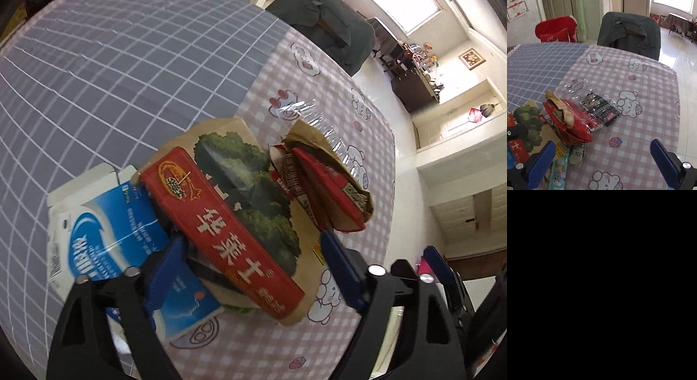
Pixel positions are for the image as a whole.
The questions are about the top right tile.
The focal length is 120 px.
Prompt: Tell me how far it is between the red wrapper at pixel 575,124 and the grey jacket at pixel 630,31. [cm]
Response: 95.7 cm

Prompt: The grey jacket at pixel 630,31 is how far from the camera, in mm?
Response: 868 mm

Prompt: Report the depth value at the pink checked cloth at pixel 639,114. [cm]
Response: 25.9 cm

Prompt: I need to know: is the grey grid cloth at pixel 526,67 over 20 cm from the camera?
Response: yes

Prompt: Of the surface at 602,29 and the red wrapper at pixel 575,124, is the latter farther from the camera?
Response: no

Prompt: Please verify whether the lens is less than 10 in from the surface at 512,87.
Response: no

